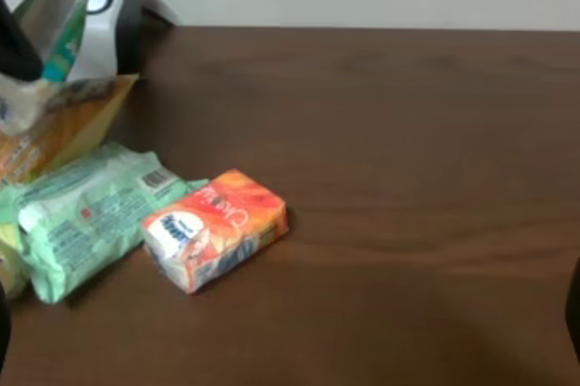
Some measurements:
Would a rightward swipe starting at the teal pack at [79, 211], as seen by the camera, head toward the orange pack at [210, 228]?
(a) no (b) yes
b

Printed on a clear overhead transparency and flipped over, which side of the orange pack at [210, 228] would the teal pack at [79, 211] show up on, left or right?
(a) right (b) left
a

